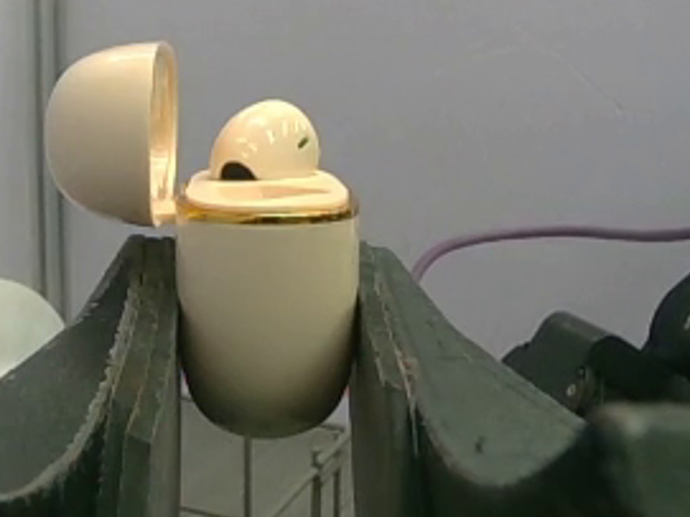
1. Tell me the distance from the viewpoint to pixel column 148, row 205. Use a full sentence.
Pixel column 148, row 205 lies at roughly 13.4 centimeters from the camera.
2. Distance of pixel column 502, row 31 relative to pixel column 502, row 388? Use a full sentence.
A straight line from pixel column 502, row 388 to pixel column 502, row 31 would be 78.3 centimeters long.
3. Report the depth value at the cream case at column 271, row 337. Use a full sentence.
In camera coordinates, the cream case at column 271, row 337 has a depth of 11.8 centimeters.
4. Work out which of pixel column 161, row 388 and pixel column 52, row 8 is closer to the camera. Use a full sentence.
Of pixel column 161, row 388 and pixel column 52, row 8, the camera is closer to pixel column 161, row 388.
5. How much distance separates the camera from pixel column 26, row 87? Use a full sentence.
Along the camera's viewing axis, pixel column 26, row 87 is 102.1 centimeters out.
